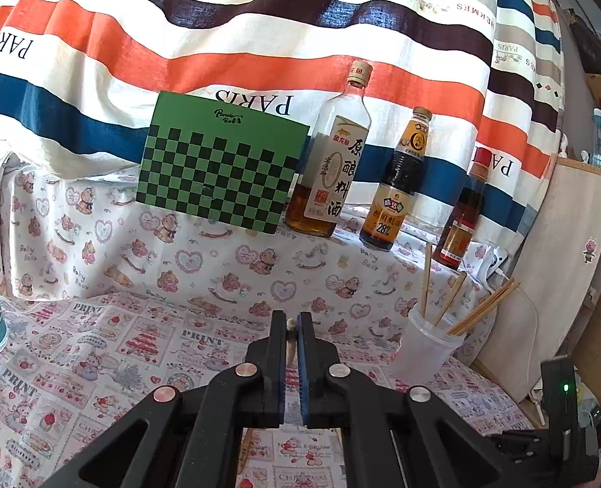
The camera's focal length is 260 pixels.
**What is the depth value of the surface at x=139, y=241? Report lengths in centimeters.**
29.3 centimeters

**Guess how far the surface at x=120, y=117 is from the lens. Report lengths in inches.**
10.3 inches

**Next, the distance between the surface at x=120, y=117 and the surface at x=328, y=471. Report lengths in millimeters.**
474 millimeters

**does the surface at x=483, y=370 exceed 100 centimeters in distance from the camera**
no

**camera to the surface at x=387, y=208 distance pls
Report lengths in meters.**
0.390 meters

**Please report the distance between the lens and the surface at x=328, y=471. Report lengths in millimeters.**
171 millimeters

